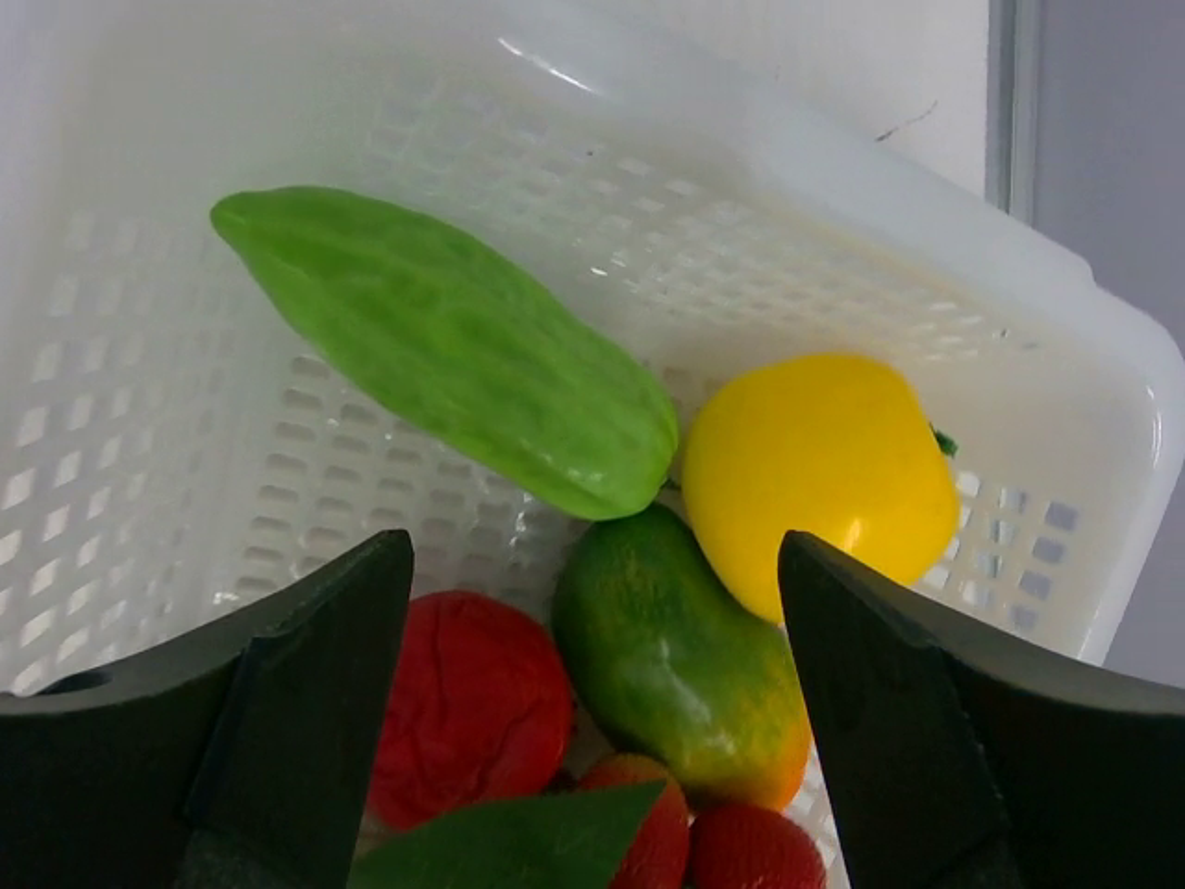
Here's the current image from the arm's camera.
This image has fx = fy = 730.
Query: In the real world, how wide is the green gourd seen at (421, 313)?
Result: The green gourd seen at (421, 313) is roughly 4.6 centimeters across.
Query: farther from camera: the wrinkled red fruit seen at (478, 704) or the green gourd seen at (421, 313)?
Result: Between the wrinkled red fruit seen at (478, 704) and the green gourd seen at (421, 313), the more distant from the lens is the wrinkled red fruit.
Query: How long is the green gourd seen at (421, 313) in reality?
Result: In real life, the green gourd seen at (421, 313) is about 12.4 centimeters long.
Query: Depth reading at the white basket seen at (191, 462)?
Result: The camera depth at the white basket seen at (191, 462) is 17.9 centimeters.
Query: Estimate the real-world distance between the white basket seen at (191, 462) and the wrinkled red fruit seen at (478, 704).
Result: The real-world distance between the white basket seen at (191, 462) and the wrinkled red fruit seen at (478, 704) is approximately 9.4 centimeters.
